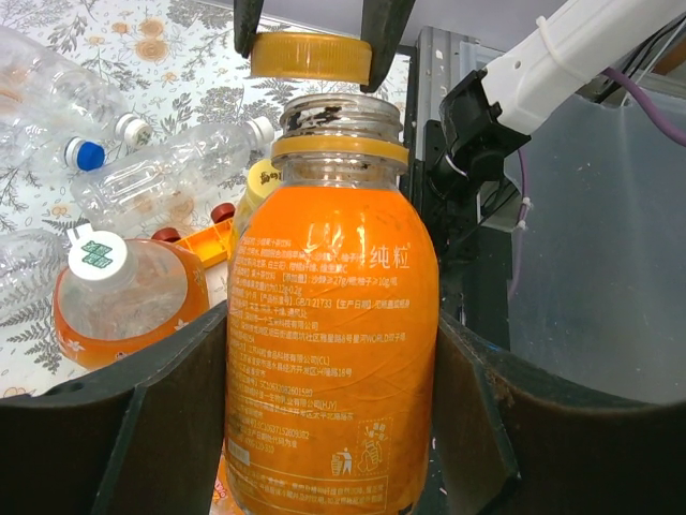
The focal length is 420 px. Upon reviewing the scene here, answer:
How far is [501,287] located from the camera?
0.49m

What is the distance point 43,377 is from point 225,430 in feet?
1.36

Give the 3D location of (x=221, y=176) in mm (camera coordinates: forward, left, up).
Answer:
(463, 125, 93)

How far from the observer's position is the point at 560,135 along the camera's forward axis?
0.61 metres

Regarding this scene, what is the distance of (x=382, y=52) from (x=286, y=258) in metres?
0.08

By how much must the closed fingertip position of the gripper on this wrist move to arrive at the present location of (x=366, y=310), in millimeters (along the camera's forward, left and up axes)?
(-53, -9, 7)

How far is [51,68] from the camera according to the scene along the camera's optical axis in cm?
49.9

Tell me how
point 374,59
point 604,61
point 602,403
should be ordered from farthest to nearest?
point 604,61, point 374,59, point 602,403

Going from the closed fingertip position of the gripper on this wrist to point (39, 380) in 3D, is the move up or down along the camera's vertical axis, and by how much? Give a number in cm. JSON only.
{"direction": "down", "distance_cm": 8.6}

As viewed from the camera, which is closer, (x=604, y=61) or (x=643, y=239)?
(x=604, y=61)

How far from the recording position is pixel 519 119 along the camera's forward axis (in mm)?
385

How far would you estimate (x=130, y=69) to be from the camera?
0.52m

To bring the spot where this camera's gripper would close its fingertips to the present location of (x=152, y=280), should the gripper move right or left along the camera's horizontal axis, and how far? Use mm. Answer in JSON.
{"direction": "left", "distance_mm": 107}

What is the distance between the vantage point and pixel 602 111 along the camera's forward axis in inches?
25.72

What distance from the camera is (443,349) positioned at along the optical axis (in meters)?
0.11

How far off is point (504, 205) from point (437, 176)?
105 mm

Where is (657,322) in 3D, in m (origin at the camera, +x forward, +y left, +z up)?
(0.509, -0.396, -0.075)

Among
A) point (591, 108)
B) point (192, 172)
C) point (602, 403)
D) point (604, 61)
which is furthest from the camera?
point (591, 108)

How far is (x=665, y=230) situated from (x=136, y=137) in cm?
68.4

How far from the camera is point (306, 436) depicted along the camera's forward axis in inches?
3.83

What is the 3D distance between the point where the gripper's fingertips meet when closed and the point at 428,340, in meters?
0.05

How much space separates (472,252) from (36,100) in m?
0.54

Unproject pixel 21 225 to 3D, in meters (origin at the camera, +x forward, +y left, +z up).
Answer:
(0.418, 0.315, 0.036)

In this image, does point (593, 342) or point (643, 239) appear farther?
point (643, 239)

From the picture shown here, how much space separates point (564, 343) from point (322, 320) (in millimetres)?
467

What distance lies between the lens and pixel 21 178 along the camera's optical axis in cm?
43.9

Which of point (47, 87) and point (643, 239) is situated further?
point (643, 239)
